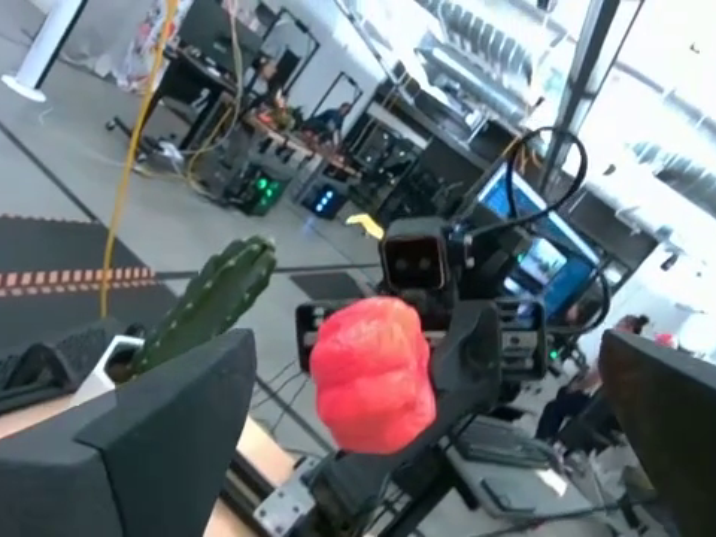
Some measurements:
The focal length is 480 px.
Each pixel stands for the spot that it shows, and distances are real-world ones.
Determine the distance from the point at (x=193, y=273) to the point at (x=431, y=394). about 3.08 meters
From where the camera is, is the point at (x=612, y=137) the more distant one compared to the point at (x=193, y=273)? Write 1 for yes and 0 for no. 1
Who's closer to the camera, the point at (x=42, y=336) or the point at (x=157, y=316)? the point at (x=42, y=336)
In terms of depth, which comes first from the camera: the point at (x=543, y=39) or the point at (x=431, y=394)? the point at (x=431, y=394)
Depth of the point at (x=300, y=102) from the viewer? about 5.42 meters
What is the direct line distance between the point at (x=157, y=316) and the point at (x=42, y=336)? about 0.66 meters
